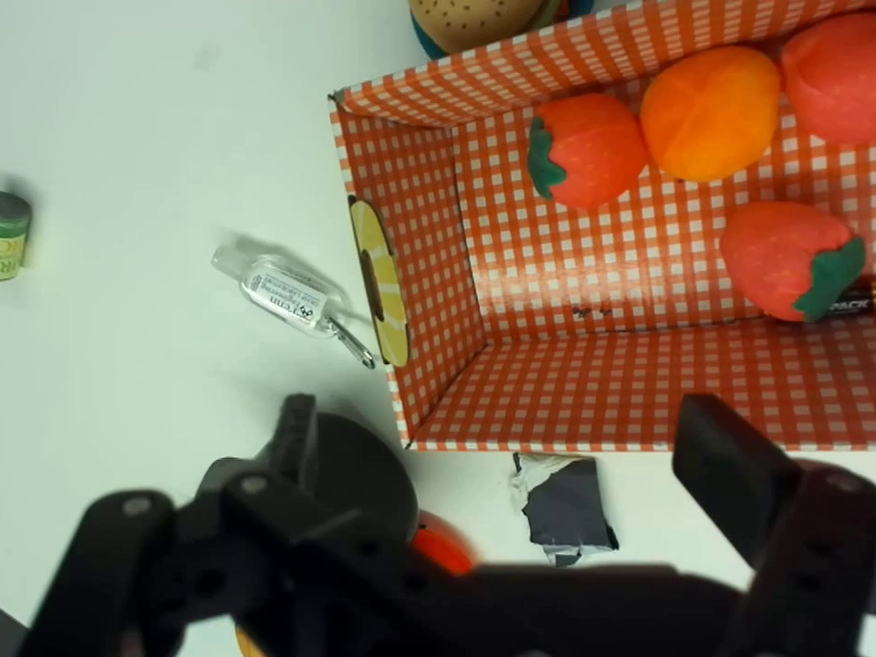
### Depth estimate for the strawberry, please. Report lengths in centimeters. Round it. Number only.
29

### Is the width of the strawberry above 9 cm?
nope

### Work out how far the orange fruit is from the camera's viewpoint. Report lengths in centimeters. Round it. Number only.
29

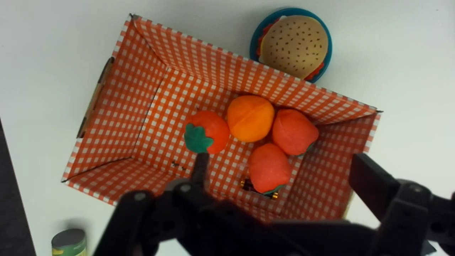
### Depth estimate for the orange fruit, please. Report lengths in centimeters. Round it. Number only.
30

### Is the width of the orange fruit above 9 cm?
nope

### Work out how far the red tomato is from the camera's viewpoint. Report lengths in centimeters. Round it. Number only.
29

